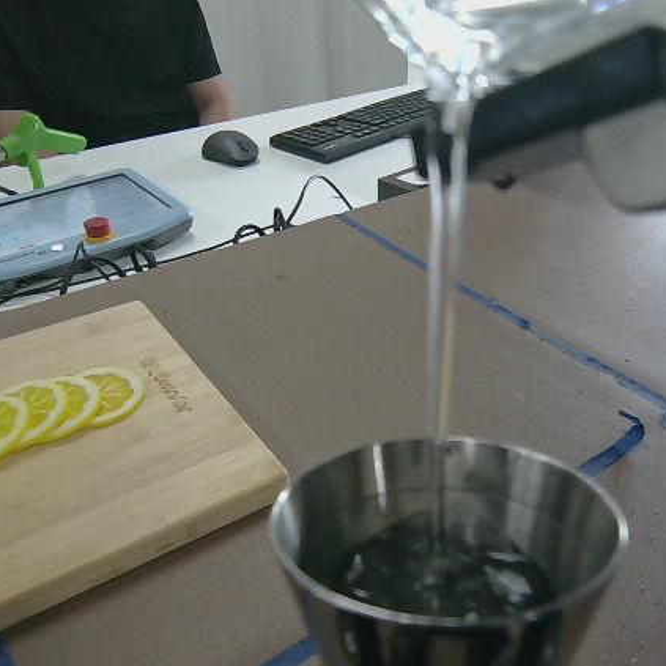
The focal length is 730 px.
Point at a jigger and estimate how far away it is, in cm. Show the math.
Pixel: (399, 662)
Endpoints: (288, 577), (610, 577)
Apparent size = 610 − 288 = 322 px
Physical size ≈ 4.3 cm
Depth = focal length × physical size / apparent size = 730 × 4.3 / 322 = 9.7 cm
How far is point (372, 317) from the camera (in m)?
0.576
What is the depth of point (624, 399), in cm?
48.3
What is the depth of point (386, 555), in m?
0.126
